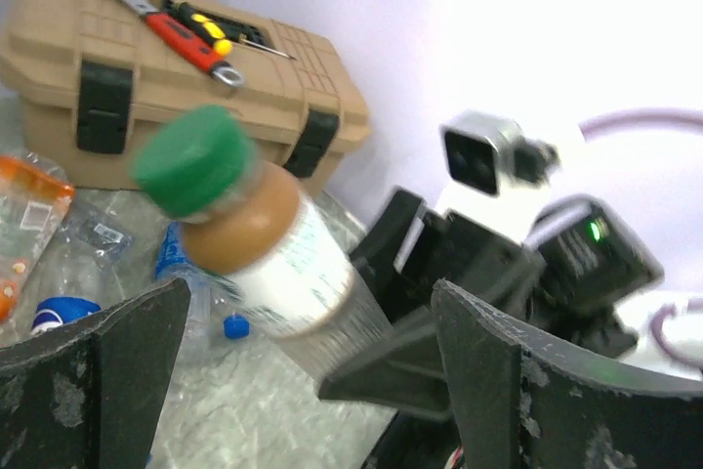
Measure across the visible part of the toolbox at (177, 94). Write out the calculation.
Actual size: about 41.3 cm
Endpoints: (15, 90), (363, 100)
Size in pixels = sqrt((363 - 15)^2 + (100 - 90)^2) = 348 px
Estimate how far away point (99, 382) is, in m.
0.093
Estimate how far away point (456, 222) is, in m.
0.249
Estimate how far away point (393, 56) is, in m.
0.670
